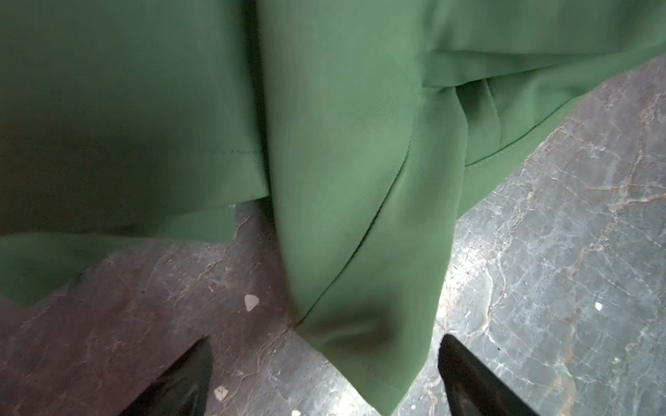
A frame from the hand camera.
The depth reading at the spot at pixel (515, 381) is 158 mm.
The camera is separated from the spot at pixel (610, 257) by 172 mm.
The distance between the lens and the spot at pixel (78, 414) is 136 mm.
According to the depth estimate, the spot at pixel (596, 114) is 182 mm from the camera.
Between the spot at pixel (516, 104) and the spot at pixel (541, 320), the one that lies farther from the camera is the spot at pixel (541, 320).
